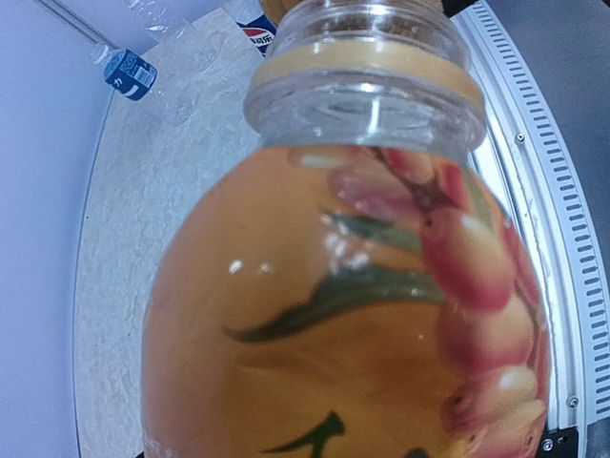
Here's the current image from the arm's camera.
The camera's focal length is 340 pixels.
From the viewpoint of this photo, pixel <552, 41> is 31 cm away.
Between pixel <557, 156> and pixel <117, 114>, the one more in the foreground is pixel <557, 156>.
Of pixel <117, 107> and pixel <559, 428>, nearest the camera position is pixel <559, 428>.
